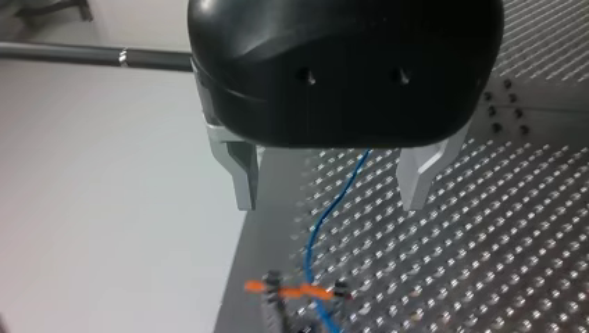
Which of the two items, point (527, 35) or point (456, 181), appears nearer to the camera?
point (456, 181)

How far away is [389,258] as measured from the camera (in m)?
0.359

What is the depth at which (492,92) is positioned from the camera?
0.525 m

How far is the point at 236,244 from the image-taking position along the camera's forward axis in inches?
14.63

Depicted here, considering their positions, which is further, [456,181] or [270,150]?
[270,150]

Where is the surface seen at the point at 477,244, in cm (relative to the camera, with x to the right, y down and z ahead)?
(15.5, 5.7, 36.9)

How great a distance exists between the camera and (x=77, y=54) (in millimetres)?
649

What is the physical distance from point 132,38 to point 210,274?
1.757m

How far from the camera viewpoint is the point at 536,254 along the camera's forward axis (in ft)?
1.189

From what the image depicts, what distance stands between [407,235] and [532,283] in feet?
0.342

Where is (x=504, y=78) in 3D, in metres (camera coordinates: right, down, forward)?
(0.265, -0.131, 0.546)

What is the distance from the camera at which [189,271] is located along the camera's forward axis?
37.8 centimetres

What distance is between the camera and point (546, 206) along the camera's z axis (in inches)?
15.76

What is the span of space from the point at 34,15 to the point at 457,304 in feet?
7.625

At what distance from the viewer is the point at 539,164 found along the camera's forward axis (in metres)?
0.440

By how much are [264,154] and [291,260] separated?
136mm
